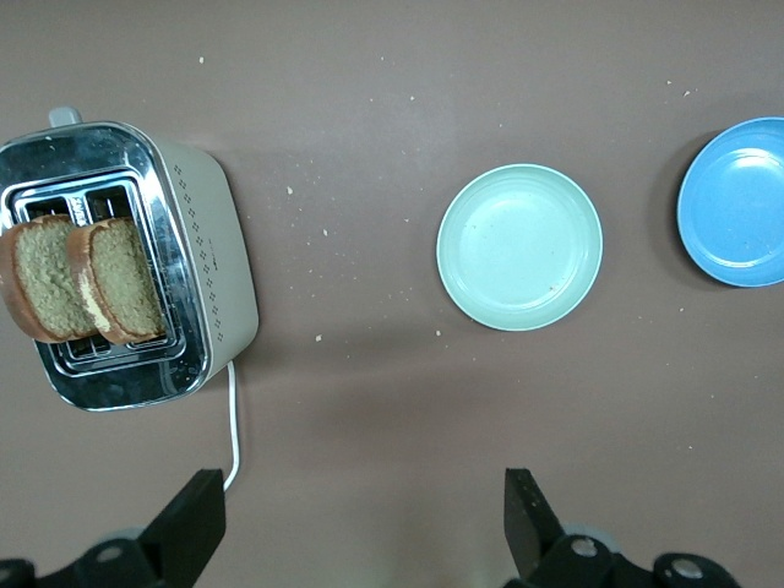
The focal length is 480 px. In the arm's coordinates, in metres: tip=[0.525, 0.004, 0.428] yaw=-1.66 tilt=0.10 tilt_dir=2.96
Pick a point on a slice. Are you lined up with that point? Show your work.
Slice: pixel (110, 270)
Spot straight below the gripper: (390, 282)
Gap right in the image ≈ -0.221 m
Gap up in the image ≈ 0.047 m
Image right, in the arm's axes = (cos(yaw), sin(yaw)) = (cos(-1.66), sin(-1.66)) = (-0.089, -0.996)
Image up, in the arm's axes = (-sin(yaw), cos(yaw)) = (0.996, -0.089)
Move = gap right · image right + gap up · image up = -0.221 · (-0.089, -0.996) + 0.047 · (0.996, -0.089) = (0.066, 0.216) m
Goal = tip + move = (0.525, 0.004) + (0.066, 0.216) = (0.591, 0.220) m
Length of the move = √(0.066² + 0.216²) = 0.226 m
Lined up (within 0.02 m)? 0.226 ≥ 0.02, so no
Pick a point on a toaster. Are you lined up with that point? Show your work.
Toaster: pixel (93, 172)
Spot straight below the gripper: (390, 282)
Gap right in the image ≈ -0.239 m
Gap up in the image ≈ 0.126 m
Image right, in the arm's axes = (cos(yaw), sin(yaw)) = (cos(-1.66), sin(-1.66)) = (-0.089, -0.996)
Image up, in the arm's axes = (-sin(yaw), cos(yaw)) = (0.996, -0.089)
Move = gap right · image right + gap up · image up = -0.239 · (-0.089, -0.996) + 0.126 · (0.996, -0.089) = (0.147, 0.227) m
Goal = tip + move = (0.525, 0.004) + (0.147, 0.227) = (0.672, 0.231) m
Length of the move = √(0.147² + 0.227²) = 0.270 m
Lined up (within 0.02 m)? 0.270 ≥ 0.02, so no
